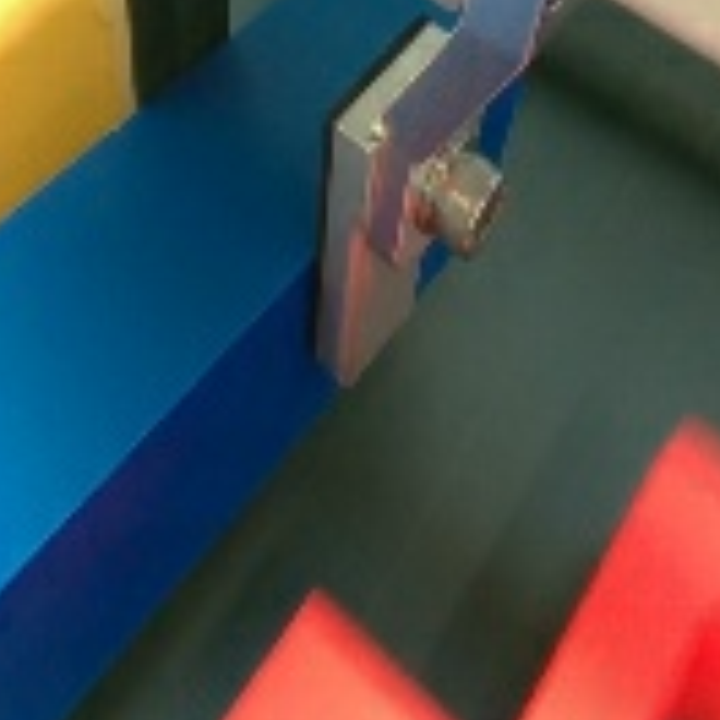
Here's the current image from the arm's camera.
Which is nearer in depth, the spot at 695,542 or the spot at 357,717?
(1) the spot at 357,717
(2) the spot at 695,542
(1)
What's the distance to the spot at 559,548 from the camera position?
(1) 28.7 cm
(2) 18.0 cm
(2)
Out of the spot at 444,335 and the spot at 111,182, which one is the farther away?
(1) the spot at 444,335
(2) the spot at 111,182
(1)
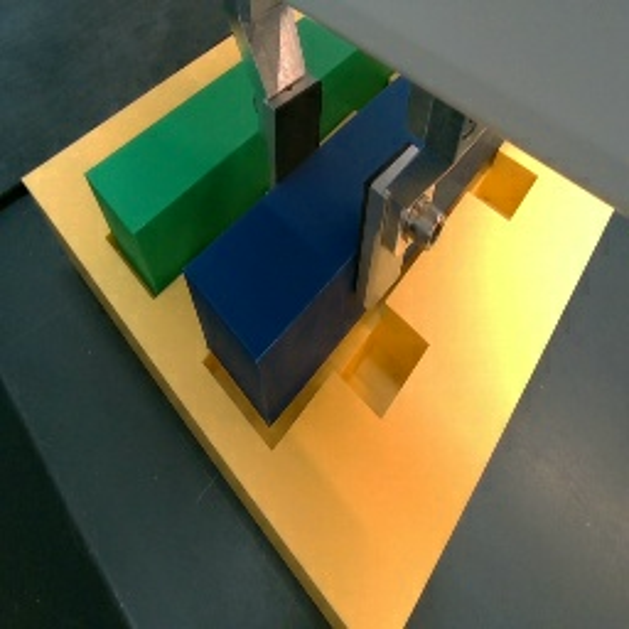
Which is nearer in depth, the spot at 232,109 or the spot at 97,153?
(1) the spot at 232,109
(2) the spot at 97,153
(1)
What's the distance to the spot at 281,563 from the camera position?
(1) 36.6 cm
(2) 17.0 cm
(2)
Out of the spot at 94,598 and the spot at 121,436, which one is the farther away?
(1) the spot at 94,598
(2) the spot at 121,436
(2)
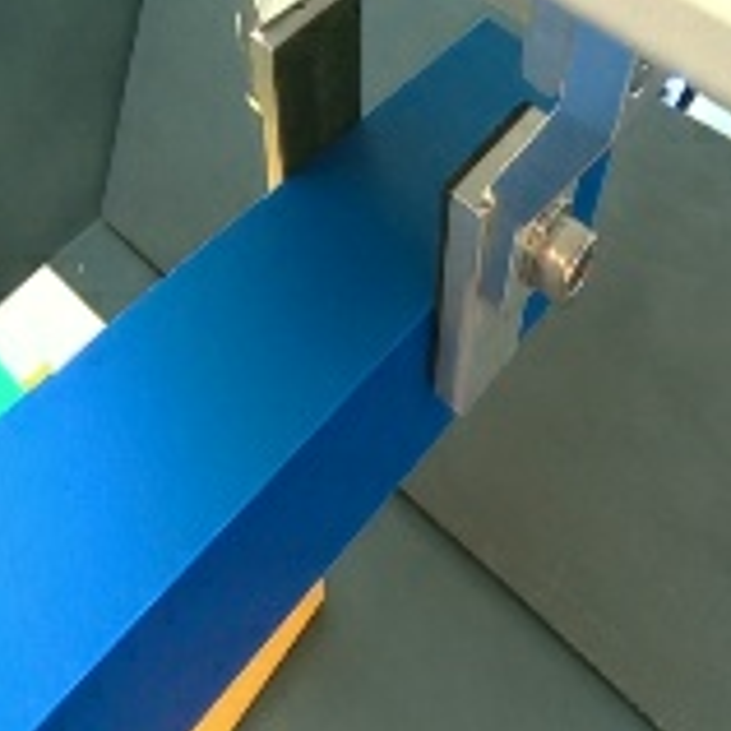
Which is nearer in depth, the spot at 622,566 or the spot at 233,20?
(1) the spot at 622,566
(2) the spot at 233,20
(1)
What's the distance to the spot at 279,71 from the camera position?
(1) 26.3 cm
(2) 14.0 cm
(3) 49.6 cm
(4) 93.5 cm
(2)
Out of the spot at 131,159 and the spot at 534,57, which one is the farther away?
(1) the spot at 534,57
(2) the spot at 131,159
(2)
